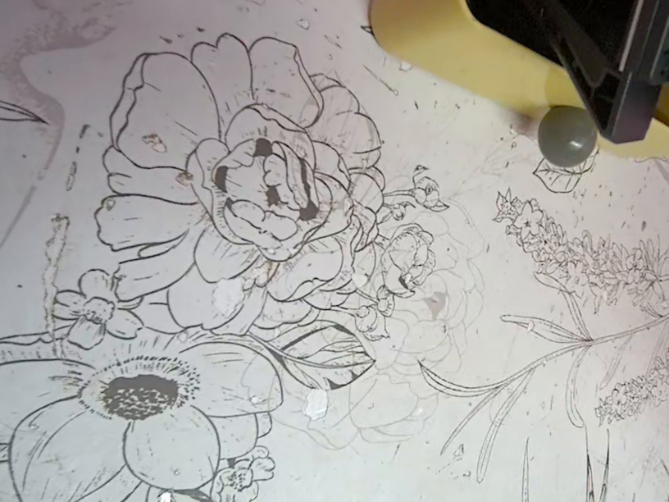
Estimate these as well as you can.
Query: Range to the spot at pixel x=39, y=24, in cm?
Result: 19.3
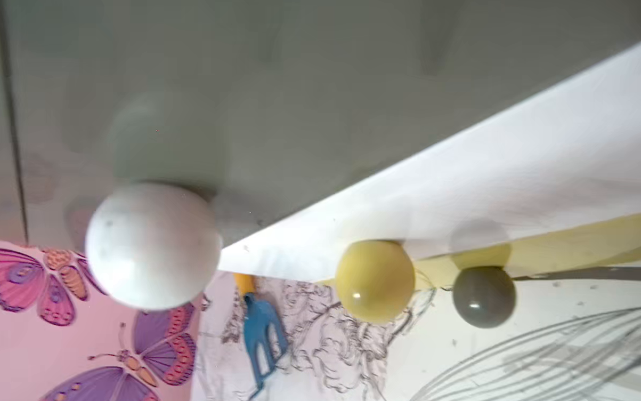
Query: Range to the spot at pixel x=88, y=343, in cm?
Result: 55.5
